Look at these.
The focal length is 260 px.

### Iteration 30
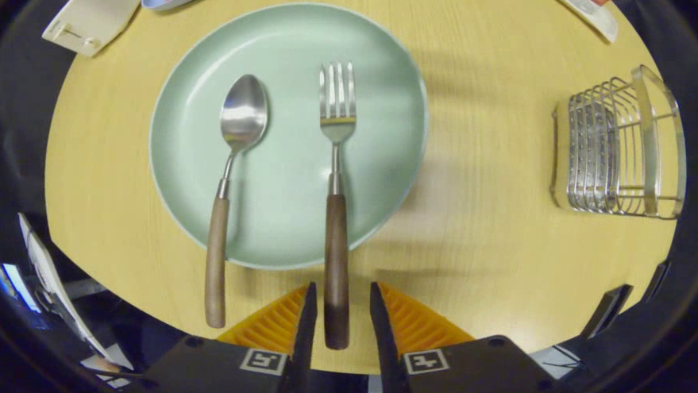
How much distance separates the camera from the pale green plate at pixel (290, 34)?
0.154 meters

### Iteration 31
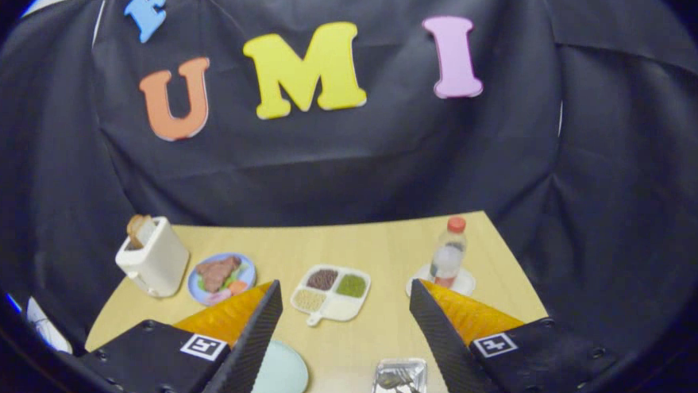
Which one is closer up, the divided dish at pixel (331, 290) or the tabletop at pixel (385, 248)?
the divided dish
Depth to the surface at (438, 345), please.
0.095 meters
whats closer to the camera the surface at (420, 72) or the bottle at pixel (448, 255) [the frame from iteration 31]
the bottle at pixel (448, 255)
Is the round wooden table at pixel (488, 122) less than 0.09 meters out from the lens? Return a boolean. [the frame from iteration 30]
false
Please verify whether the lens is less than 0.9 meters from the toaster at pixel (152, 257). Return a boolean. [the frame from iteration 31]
true
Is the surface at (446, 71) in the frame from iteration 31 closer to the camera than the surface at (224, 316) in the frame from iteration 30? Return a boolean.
false
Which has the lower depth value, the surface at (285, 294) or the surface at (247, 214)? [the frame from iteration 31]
the surface at (285, 294)
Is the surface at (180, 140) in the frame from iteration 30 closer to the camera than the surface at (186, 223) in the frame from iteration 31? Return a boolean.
true
